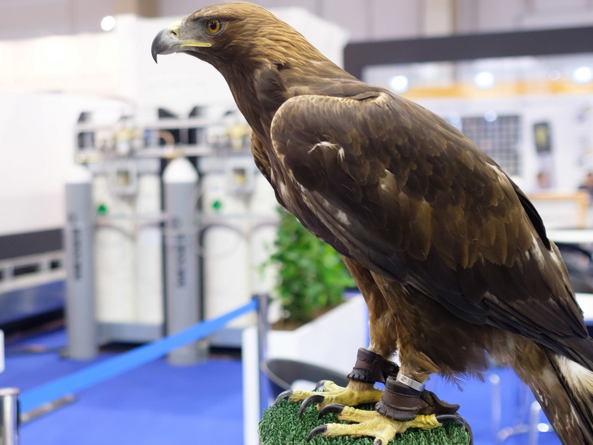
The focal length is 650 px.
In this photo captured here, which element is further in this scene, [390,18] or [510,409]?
[390,18]

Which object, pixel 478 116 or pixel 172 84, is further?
pixel 478 116

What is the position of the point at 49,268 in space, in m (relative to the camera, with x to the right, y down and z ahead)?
(-2.59, 0.48, 6.79)

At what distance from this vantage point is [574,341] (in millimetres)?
1014

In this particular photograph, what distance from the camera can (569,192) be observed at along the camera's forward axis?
8411 mm

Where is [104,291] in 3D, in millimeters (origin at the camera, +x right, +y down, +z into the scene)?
(-1720, 623, 5828)

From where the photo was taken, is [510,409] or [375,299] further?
[510,409]

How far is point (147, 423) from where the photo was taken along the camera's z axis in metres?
4.13

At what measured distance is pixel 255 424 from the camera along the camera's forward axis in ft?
10.7

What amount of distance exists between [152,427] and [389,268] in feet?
11.5

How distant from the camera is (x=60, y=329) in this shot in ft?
22.3

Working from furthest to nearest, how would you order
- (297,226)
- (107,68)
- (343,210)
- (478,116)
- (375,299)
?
(107,68)
(478,116)
(297,226)
(375,299)
(343,210)

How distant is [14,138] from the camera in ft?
21.1

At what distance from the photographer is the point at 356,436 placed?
0.99 m

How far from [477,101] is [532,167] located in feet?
4.81

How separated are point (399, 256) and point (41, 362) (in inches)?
209

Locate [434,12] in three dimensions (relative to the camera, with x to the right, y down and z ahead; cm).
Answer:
(239, -366, 1141)

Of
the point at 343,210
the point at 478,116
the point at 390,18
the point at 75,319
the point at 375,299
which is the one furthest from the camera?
the point at 390,18

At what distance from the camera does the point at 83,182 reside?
17.9 feet

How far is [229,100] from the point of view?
224 inches

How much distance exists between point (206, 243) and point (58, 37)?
571 cm

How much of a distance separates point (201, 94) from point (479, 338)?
509 centimetres

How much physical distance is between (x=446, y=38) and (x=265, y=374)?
5.06 meters
